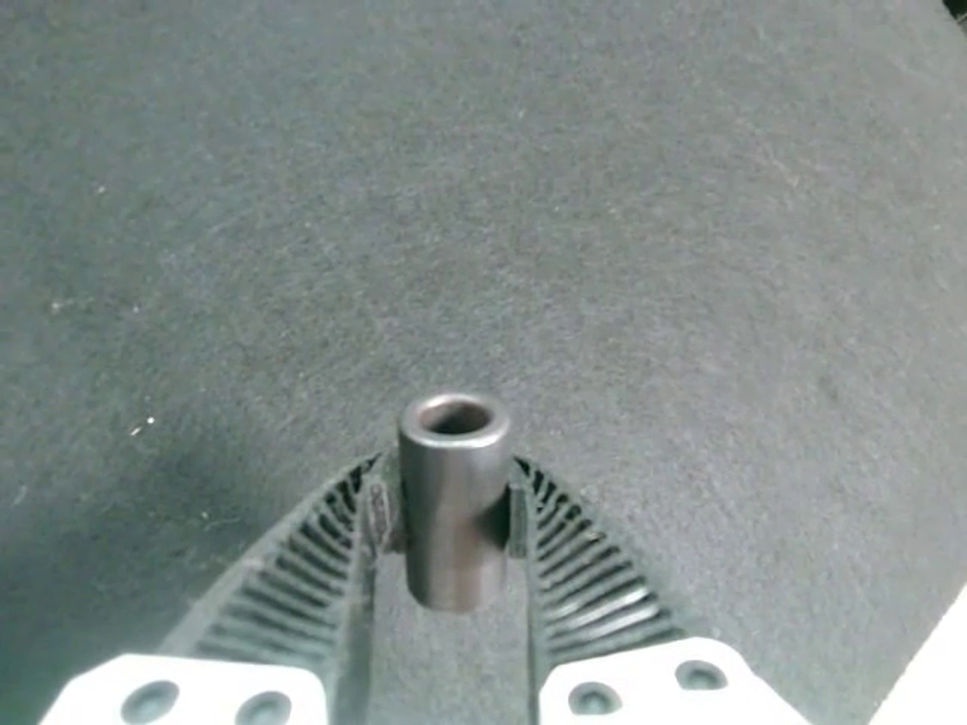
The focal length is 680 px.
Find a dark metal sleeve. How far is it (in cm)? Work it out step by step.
Pixel: (447, 514)
Opposite edges: (454, 393), (454, 610)
Apparent size = 610 - 393 = 217 px
Physical size ≈ 4.1 cm
Distance from the camera = focal length · physical size / apparent size = 680 · 4.1 / 217 = 12.8 cm
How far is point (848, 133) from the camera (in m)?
0.272
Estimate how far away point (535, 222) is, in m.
0.208
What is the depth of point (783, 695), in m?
0.197
